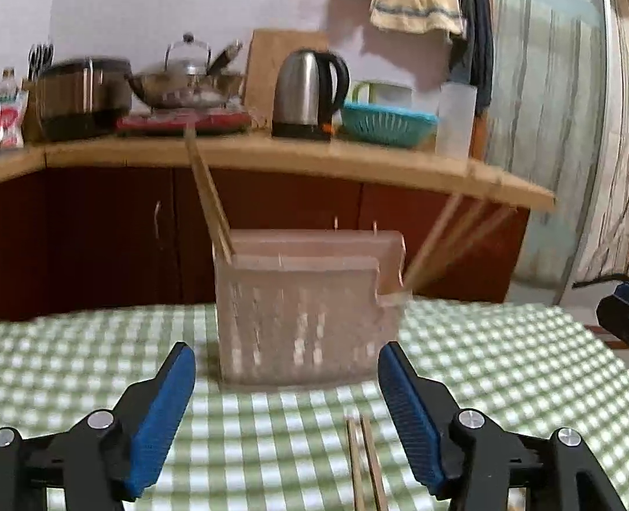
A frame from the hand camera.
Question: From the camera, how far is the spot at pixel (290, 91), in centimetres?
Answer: 77.7 centimetres

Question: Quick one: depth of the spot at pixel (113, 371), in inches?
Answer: 12.6 inches

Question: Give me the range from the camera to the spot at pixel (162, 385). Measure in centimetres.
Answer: 8.8 centimetres

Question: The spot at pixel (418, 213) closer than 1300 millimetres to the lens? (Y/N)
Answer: Y

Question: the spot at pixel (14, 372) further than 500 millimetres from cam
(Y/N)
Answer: N

